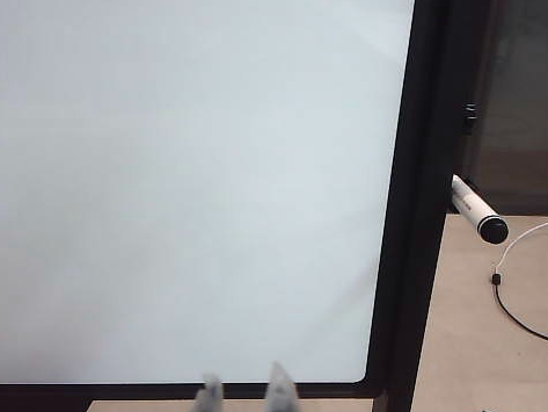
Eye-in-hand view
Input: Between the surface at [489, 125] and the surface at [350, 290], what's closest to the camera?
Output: The surface at [350, 290].
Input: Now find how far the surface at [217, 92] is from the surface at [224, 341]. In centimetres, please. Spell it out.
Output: Nineteen centimetres.
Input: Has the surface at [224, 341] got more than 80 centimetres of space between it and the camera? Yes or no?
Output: No.
